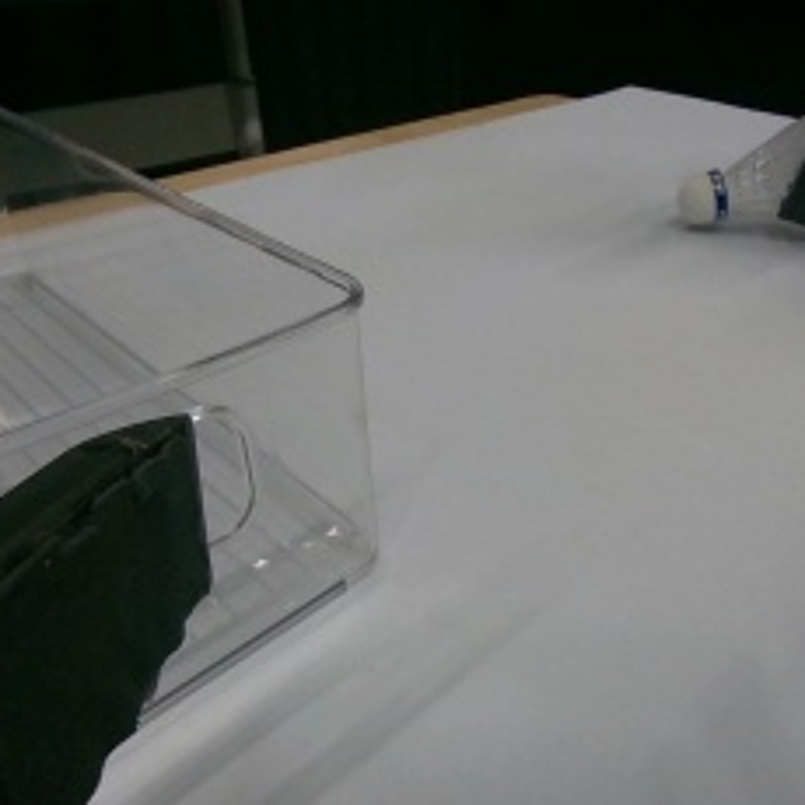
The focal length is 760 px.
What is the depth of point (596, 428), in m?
0.256
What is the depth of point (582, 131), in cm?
55.8
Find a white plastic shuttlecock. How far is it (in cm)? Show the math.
Position in the image: (736, 194)
Opposite edges: (749, 154), (779, 209)
Apparent size = √((779 - 749)² + (209 - 154)²) = 63 px
Physical size ≈ 3.2 cm
Distance = focal length × physical size / apparent size = 760 × 3.2 / 63 = 38.6 cm
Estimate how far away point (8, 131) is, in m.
0.281
